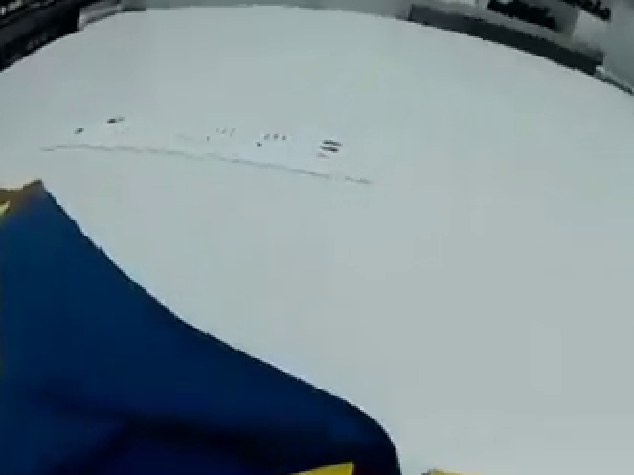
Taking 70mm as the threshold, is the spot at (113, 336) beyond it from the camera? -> Yep
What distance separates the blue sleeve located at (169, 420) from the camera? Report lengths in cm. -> I'd estimate 12.5cm.
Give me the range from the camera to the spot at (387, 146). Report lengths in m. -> 0.293m, roughly.
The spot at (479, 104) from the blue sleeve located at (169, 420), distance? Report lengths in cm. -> Close to 40.2cm.
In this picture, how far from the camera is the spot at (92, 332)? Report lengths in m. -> I'd estimate 0.154m.
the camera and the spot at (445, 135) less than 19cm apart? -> Nope
